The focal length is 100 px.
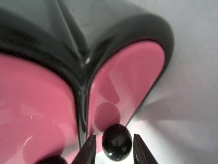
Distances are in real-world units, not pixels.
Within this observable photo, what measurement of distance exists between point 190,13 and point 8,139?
0.126m

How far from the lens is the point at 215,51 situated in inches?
1.78

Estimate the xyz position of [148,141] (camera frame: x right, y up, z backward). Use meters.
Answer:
(0.042, -0.059, -0.102)

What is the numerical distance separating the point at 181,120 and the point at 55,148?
0.104 metres

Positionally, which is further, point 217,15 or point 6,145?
point 6,145

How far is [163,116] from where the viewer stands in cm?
8.1

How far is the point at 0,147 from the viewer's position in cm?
6.5

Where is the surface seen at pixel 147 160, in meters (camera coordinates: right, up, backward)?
(0.025, -0.047, -0.062)

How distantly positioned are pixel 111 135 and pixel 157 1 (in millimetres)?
106

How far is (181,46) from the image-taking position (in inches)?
2.33

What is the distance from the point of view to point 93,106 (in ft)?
0.241

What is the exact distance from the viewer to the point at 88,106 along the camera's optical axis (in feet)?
0.239

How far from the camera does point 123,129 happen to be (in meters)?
0.095

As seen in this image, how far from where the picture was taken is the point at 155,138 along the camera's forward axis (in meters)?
0.093

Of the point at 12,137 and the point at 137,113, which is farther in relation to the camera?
the point at 137,113

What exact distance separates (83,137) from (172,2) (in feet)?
0.389
